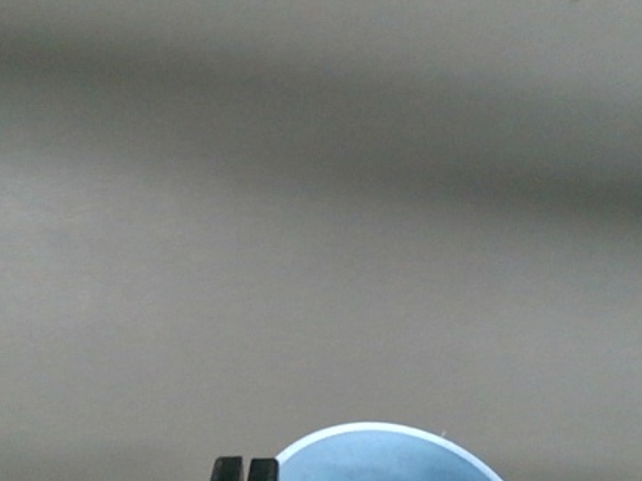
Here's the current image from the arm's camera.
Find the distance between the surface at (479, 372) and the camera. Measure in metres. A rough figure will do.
0.45m or so.
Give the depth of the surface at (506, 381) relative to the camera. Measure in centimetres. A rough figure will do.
I'd say 45cm.
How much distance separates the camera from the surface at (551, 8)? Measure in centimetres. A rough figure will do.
50cm.
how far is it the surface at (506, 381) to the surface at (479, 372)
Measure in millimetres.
Estimated: 22mm.
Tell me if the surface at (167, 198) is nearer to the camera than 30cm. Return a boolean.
false
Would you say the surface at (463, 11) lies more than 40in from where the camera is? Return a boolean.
false
